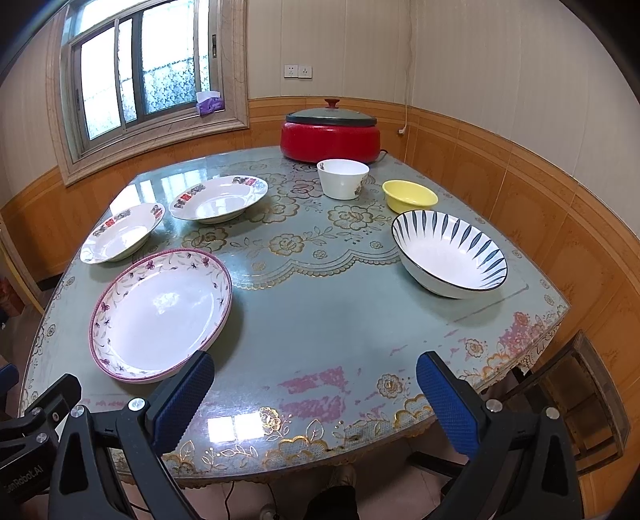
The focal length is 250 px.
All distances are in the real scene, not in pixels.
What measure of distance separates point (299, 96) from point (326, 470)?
1.906 meters

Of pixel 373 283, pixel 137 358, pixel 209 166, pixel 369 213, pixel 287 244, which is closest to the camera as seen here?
pixel 137 358

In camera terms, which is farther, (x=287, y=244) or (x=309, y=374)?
(x=287, y=244)

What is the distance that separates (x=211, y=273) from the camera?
300 millimetres

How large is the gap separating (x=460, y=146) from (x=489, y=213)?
0.438m

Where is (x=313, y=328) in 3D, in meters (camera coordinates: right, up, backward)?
(-0.002, -0.055, -0.264)

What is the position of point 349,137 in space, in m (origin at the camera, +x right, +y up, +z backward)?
(0.094, 0.389, -0.591)

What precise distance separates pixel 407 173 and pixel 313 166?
0.939 feet

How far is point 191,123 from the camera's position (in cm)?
110.4

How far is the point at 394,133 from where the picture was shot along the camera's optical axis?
4.929 ft

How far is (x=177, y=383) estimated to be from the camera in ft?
0.254

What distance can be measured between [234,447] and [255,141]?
1.544 m

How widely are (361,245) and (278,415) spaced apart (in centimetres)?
27.4

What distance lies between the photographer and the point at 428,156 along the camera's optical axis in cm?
138.8

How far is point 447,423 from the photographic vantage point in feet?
0.238

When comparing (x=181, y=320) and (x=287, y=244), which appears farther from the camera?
(x=287, y=244)

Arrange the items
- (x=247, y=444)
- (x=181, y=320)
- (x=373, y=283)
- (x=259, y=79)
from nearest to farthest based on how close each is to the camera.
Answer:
(x=247, y=444) → (x=181, y=320) → (x=373, y=283) → (x=259, y=79)

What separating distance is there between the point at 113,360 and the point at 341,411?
256 millimetres

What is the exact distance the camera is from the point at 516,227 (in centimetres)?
89.7

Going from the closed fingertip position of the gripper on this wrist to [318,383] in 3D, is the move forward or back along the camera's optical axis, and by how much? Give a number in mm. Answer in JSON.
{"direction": "forward", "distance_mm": 88}

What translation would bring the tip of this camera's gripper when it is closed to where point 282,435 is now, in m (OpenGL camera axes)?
(-0.029, -0.099, -0.051)

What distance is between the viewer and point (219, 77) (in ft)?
3.283

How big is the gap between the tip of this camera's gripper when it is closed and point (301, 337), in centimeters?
13.0

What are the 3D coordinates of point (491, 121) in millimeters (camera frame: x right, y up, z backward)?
(919, 814, -829)

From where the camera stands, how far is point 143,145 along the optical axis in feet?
3.459

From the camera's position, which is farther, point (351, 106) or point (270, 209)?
point (351, 106)

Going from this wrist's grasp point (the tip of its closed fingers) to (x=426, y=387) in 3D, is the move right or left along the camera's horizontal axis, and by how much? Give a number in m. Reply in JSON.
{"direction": "right", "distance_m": 0.050}
